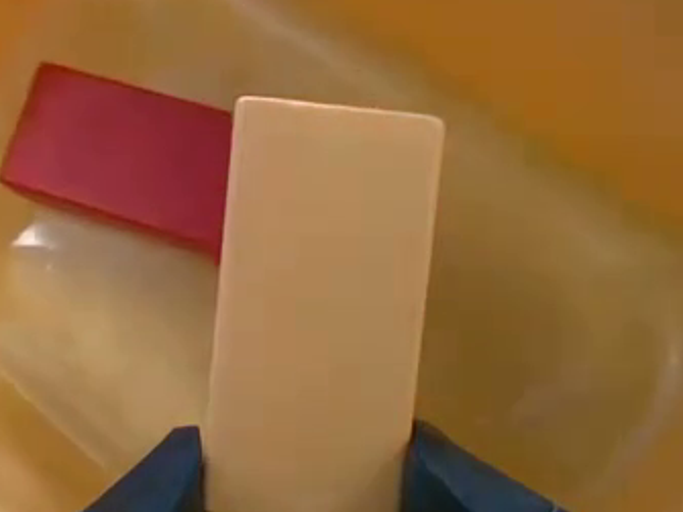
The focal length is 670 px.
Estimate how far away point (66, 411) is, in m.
0.16
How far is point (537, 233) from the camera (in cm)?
14.5
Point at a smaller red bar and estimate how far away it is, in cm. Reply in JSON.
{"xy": [119, 147], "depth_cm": 15.2}
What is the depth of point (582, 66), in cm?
13.0
